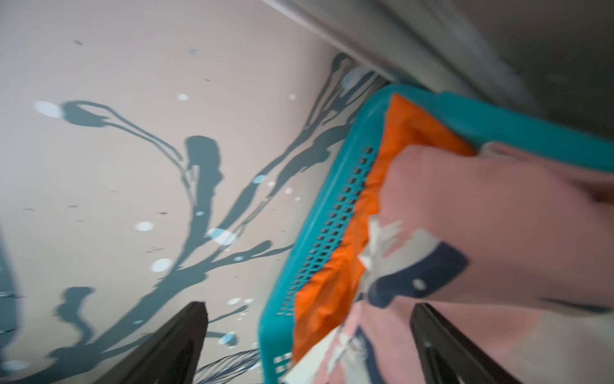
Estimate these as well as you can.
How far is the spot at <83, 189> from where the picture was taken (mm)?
Approx. 162 mm

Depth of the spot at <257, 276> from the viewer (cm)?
Approx. 28.3 cm

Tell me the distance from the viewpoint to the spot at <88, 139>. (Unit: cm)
Approx. 14.8 cm

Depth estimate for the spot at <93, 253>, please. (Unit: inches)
Approx. 7.5 in

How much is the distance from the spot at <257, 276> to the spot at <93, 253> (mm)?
Approx. 164 mm

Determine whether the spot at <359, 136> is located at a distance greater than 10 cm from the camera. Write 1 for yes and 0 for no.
1

